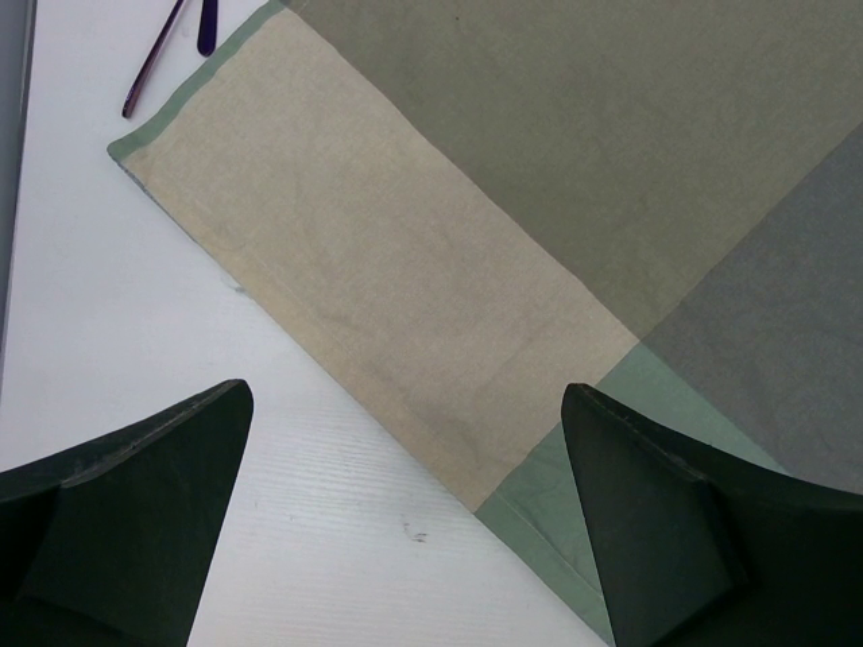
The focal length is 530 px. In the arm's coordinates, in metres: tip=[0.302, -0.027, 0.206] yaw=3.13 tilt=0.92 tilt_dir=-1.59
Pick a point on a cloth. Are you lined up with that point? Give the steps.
Cloth: pixel (540, 202)
Spot straight below the gripper: (413, 369)
Gap right in the image ≈ 0.080 m
Gap up in the image ≈ 0.107 m
Image right, in the arm's axes = (cos(yaw), sin(yaw)) = (cos(3.13), sin(3.13)) = (-1.000, 0.012)
Image up, in the arm's axes = (-sin(yaw), cos(yaw)) = (-0.012, -1.000)
Move = gap right × image right + gap up × image up = 0.080 × (-1.000, 0.012) + 0.107 × (-0.012, -1.000) = (-0.081, -0.106) m
Target = tip + move = (0.302, -0.027) + (-0.081, -0.106) = (0.221, -0.133) m
Length of the move = √((-0.081)² + (-0.106)²) = 0.133 m
Lined up (within 0.02 m)? 0.133 ≥ 0.02, so no
